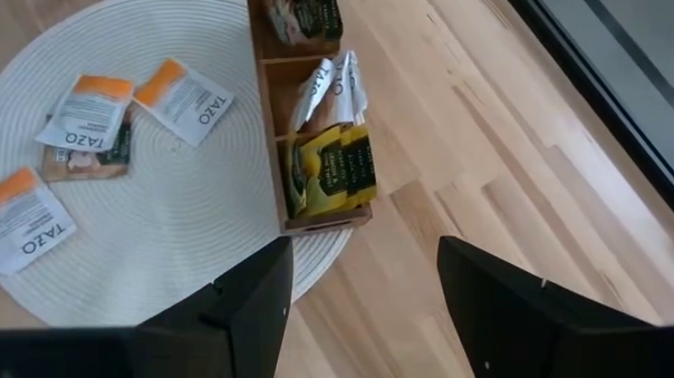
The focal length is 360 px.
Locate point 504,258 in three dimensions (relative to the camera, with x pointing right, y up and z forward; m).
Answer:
(0.172, -0.071, 0.369)

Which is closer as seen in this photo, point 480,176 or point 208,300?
point 208,300

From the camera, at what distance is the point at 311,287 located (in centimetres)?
33.5

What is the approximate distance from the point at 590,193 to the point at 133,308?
18.88 inches

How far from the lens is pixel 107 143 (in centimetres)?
33.2

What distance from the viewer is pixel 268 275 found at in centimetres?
7.7

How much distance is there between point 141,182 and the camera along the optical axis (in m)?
0.336

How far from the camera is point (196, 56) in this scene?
0.376 m

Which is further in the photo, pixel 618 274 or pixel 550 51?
pixel 550 51

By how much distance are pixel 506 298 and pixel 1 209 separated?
409mm

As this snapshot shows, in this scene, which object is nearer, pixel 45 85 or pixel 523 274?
pixel 523 274

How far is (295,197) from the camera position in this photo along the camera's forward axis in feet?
0.966

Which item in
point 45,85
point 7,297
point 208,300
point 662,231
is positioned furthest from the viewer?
point 662,231

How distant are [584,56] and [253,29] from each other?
0.391 m

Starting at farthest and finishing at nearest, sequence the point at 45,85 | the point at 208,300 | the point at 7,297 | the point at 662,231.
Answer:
the point at 662,231 → the point at 45,85 → the point at 7,297 → the point at 208,300

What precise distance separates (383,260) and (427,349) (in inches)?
3.61

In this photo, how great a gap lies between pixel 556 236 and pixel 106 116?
470mm

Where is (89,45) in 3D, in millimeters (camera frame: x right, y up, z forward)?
(-253, 147, 363)

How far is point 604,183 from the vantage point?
405 mm

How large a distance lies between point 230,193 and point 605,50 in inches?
19.00

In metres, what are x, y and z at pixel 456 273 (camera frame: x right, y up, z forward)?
(0.031, -0.022, 0.092)

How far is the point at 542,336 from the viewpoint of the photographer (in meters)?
0.061

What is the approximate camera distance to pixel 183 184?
1.118 feet
